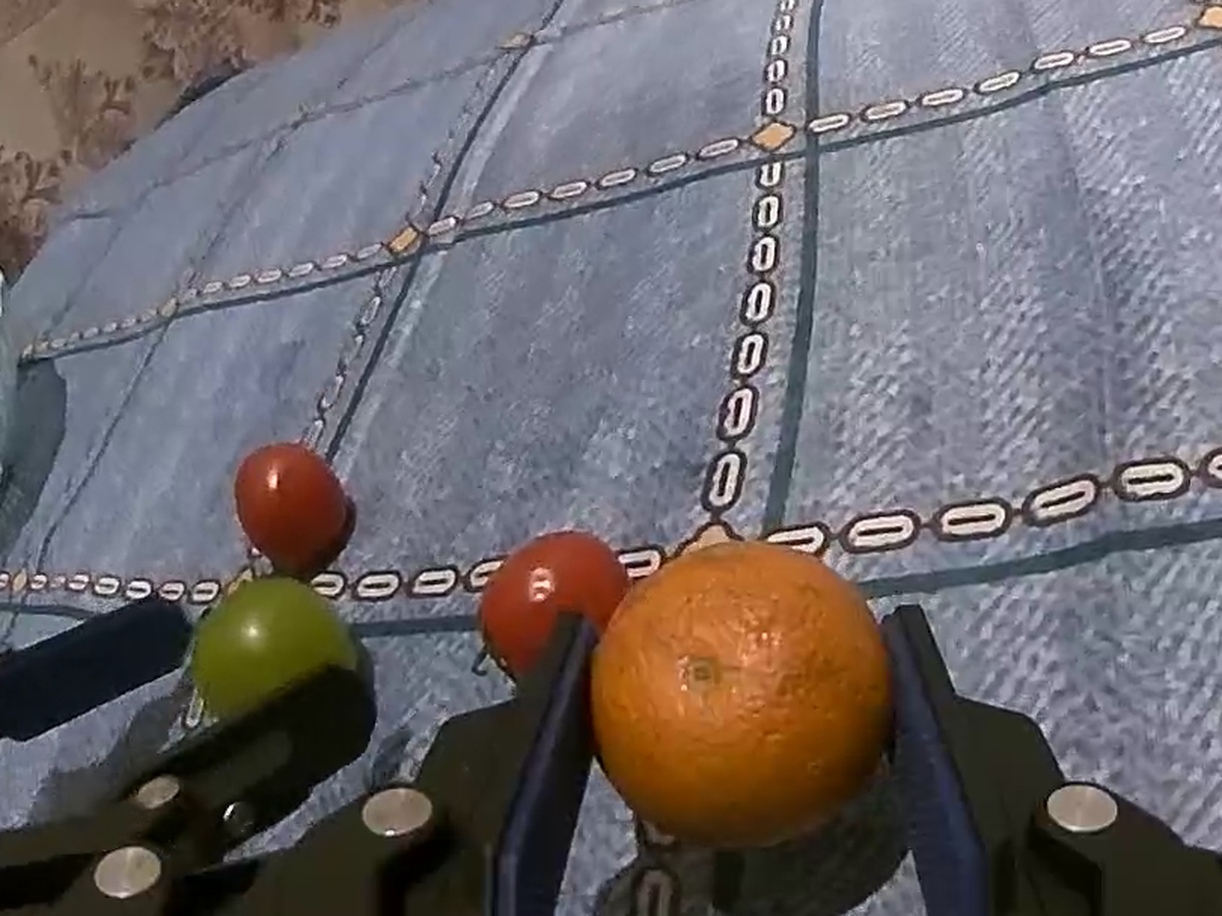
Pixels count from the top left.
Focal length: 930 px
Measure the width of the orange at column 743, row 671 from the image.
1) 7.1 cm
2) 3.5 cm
2
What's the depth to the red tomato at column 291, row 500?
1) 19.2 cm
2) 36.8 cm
1
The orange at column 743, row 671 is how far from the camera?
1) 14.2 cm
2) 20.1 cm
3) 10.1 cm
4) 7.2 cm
3
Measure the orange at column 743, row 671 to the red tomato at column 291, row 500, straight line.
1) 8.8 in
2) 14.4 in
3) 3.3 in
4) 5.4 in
4
